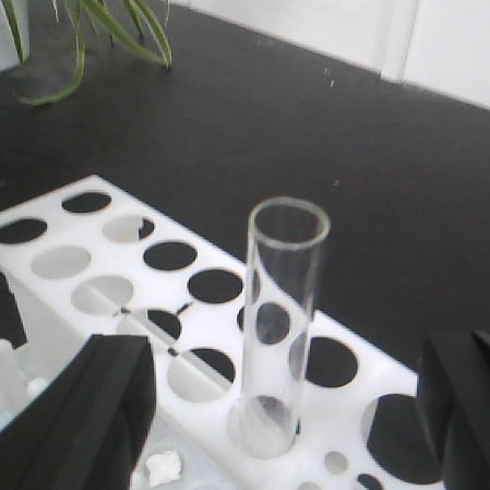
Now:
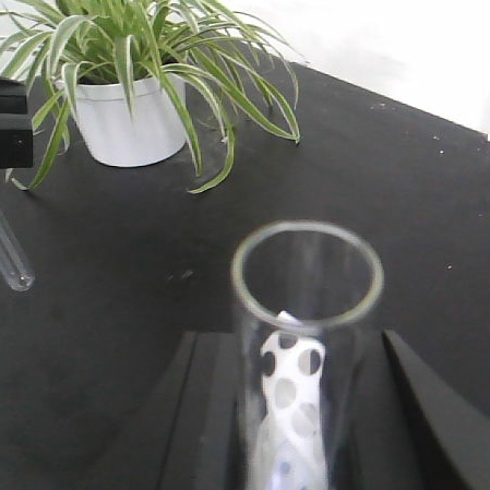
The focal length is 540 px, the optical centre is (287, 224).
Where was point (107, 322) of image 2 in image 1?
out of view
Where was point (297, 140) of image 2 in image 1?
[168, 64]
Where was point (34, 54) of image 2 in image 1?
out of view
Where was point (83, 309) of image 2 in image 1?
out of view
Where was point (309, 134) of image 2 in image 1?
[186, 63]
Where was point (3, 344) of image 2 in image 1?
out of view
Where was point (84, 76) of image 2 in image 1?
out of view
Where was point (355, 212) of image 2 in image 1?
[229, 131]
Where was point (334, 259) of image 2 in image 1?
moved
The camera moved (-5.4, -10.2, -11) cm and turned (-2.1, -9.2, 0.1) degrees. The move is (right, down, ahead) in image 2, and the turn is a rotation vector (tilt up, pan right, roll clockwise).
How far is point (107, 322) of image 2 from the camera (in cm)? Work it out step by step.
In image 1: out of view, so can't triangulate
Depth ≈ 52.7 cm
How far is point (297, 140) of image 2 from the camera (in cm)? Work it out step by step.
In image 1: (168, 64)
Lens distortion: small
Corrected for the turn = (168, 64) rotated by (2.1, 9.2, -0.1) degrees = (255, 46)
Parallax in y = 46 − 140 = -94 px
Pixels from centre = 46 − 224 = -178 px
Depth = (focal length × move down − pixels from centre × move ahead) ÷ parallax = (540 × (-10.2) − (-178) × (-11)) ÷ (-94) = (-5508 − 1958) ÷ (-94) = -7466 ÷ (-94) = 79.4 cm
